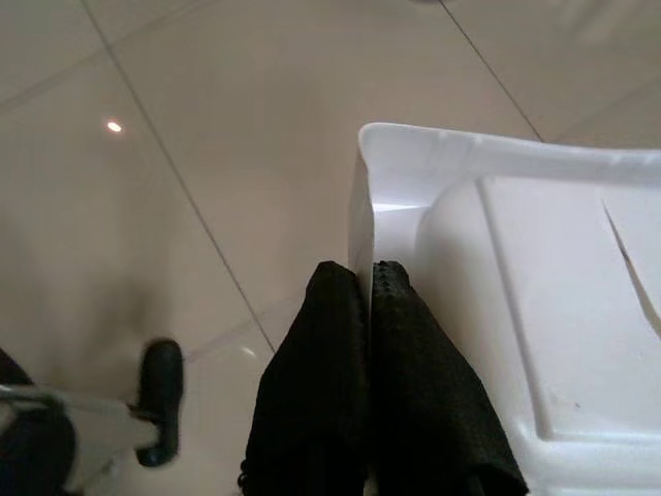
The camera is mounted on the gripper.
The point at [564, 338] closer than 2 inches to the lens? Answer yes or no. Answer: no
Compare the depth of the point at [546, 242] and the point at [358, 273]; which is closer to the camera? Tell me briefly. Answer: It's the point at [358, 273].
Which is the closer of the two, the point at [617, 391] or the point at [499, 21]? Tell me briefly. Answer: The point at [617, 391] is closest.
With the point at [460, 370] as zero, what's the depth of the point at [420, 61] in inches? Round it. Tell me briefly. Answer: 29 inches behind.
Give an estimate of the distance between the point at [546, 242] and the point at [358, 273]. I need it in inches. Round it. Tell me briefly. Answer: My estimate is 2 inches.
I'd like to know the distance between the point at [499, 21] and the point at [460, 370]. I need it in inches. Round it. Tell me briefly. Answer: Somewhere around 36 inches.
